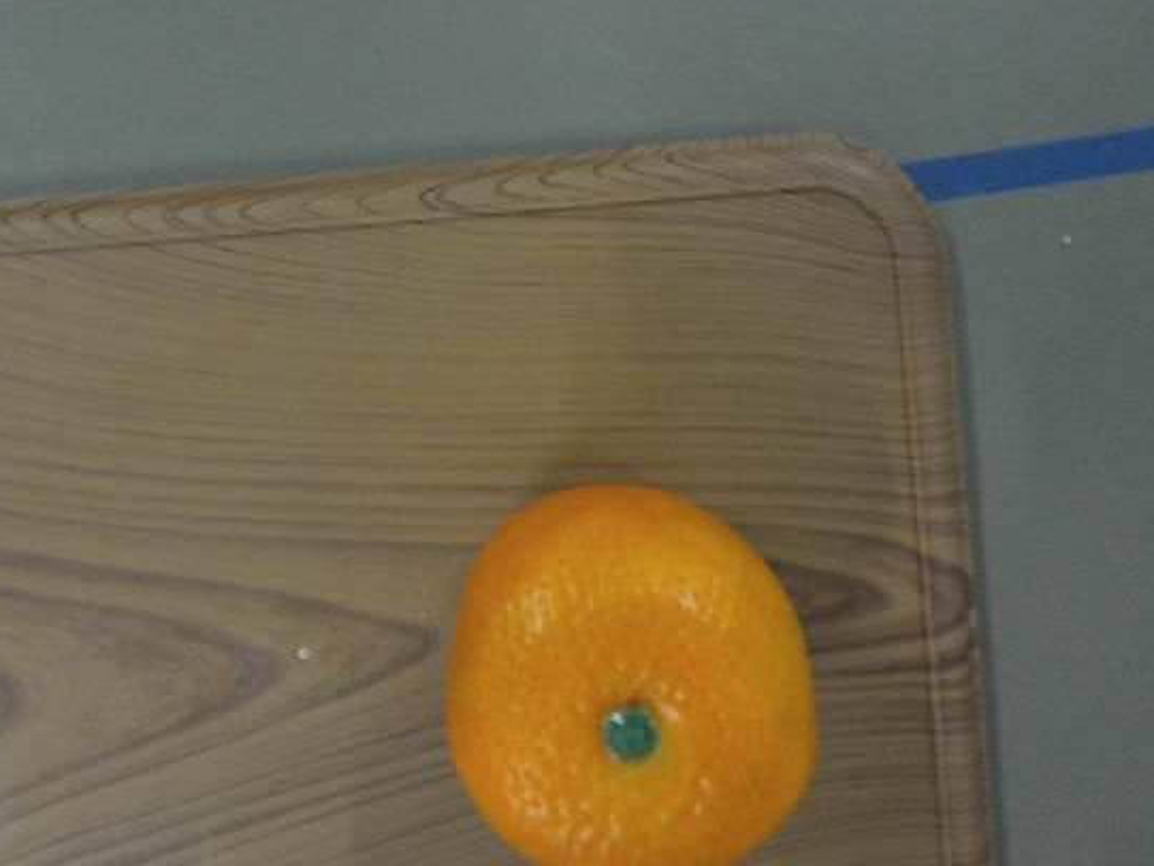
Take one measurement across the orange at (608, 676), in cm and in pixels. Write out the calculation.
Real size ≈ 6.5 cm
Endpoints: (451, 676), (811, 676)
Apparent size = 811 − 451 = 360 px
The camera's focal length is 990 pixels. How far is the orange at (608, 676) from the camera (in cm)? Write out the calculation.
Depth = focal length × real size / apparent size = 990 × 6.5 / 360 = 17.9 cm
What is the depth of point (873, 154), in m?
0.229
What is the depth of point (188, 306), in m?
0.227
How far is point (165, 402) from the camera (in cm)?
22.6
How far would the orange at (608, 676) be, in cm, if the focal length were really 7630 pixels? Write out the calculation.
Depth = focal length × real size / apparent size = 7630 × 6.5 / 360 = 137.8 cm
